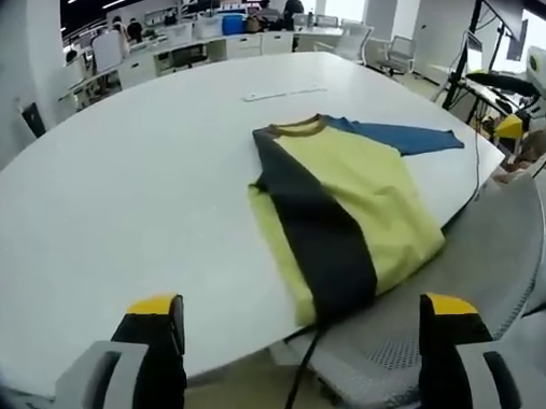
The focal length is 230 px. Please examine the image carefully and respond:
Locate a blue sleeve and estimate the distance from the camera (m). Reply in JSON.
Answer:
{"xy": [403, 138], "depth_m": 0.484}

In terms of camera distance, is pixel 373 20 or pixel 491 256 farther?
pixel 373 20

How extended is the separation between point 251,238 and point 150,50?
254.1 centimetres

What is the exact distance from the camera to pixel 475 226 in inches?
11.98

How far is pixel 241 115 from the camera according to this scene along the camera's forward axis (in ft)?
1.821

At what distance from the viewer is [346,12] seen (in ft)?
15.138

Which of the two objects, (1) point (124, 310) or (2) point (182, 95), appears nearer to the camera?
(1) point (124, 310)

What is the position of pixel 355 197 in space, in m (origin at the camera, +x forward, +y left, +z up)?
(0.343, -0.130, 0.011)

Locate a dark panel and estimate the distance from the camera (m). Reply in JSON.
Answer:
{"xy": [311, 221], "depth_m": 0.317}

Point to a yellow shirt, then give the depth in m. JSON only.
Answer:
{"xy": [360, 200], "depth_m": 0.340}

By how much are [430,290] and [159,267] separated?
0.378 metres

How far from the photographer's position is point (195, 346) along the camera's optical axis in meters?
0.213

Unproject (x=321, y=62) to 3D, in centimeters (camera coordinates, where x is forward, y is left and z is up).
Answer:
(96.7, -22.5, 71.1)

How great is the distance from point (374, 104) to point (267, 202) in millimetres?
524

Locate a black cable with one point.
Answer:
(291, 403)

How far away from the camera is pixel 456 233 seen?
30.4 cm

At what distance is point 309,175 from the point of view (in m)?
0.351

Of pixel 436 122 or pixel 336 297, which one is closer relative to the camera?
pixel 336 297

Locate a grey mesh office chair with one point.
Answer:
(473, 264)

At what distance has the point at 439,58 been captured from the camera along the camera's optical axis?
3151 mm

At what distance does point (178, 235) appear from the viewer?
1.034 ft

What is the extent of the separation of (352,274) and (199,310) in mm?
192

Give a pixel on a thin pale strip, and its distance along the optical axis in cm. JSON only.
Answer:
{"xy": [284, 94], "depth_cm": 65.2}
